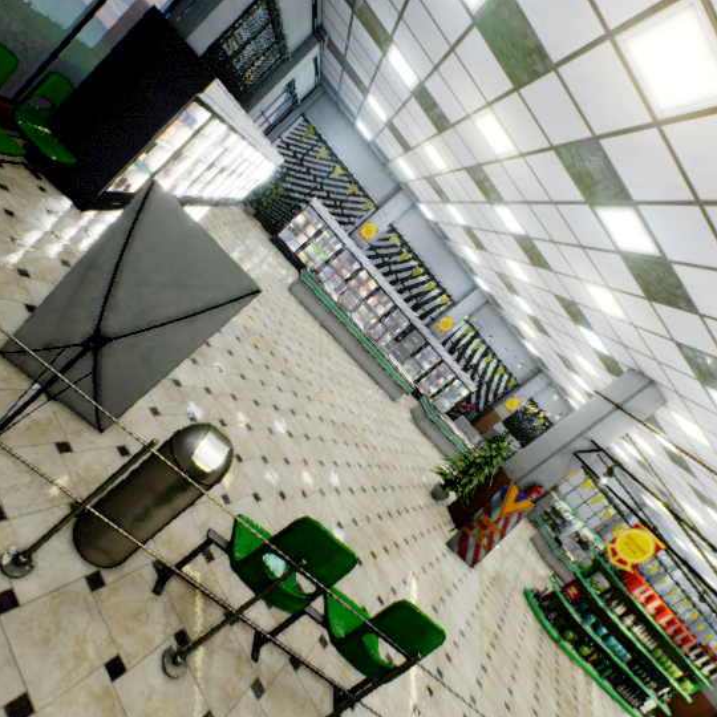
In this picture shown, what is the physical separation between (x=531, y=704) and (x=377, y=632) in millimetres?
5479

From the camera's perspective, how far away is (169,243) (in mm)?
2451

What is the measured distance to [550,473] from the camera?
9.06m

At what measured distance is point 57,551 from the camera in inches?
92.3

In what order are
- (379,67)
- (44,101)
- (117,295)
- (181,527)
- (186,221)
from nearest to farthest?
(186,221) → (117,295) → (181,527) → (44,101) → (379,67)

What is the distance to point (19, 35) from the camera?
412 cm

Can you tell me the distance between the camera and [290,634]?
3.35 m

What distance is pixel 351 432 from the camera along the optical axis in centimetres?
792

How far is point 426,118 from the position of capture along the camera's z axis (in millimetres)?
8380

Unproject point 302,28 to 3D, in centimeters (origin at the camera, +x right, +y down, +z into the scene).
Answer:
(-125, -729, 900)

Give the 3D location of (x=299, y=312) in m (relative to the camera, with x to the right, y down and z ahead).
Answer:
(-1.57, -1.24, 11.20)

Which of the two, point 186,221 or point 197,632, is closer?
point 186,221

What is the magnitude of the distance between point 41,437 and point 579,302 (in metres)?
9.05

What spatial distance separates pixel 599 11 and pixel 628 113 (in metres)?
0.96

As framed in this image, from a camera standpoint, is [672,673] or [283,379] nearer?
[283,379]

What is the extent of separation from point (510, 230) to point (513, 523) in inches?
235

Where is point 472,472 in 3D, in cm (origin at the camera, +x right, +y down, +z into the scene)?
(237, 235, 902)

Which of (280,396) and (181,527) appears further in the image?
(280,396)

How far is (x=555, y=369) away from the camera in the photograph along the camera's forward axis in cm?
1641

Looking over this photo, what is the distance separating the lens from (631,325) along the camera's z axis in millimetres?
7426

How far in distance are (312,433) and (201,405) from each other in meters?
2.25

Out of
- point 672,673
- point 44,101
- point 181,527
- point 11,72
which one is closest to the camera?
point 181,527

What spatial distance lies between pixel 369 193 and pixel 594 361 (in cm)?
1000
